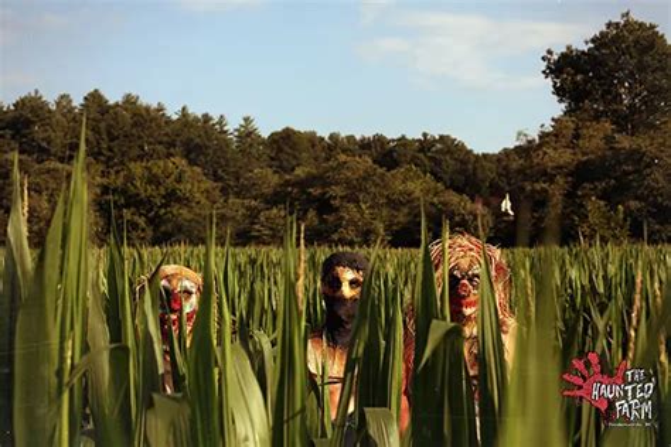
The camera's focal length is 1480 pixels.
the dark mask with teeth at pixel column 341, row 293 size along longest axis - 0.30 m
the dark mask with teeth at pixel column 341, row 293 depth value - 4.78 m
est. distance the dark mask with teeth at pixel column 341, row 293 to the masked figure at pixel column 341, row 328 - 0.18 m
